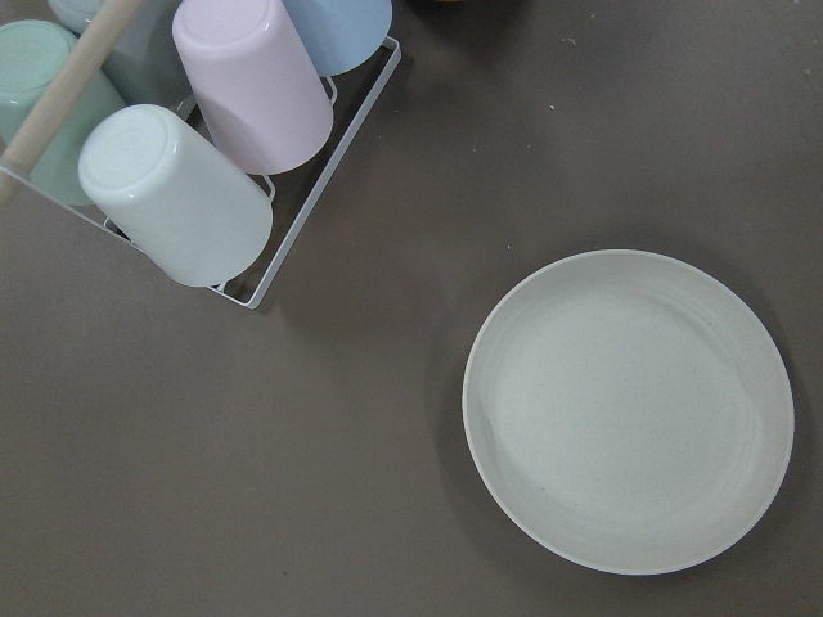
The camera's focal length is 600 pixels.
what depth is the round cream plate at
(in centimeters) 39.0
What's the round cream plate's width? (in centimeters) 20.1
For the log: distance between the round cream plate seen at (x=630, y=410) and the cup rack seen at (x=298, y=221)? (in centimeters) 26.3
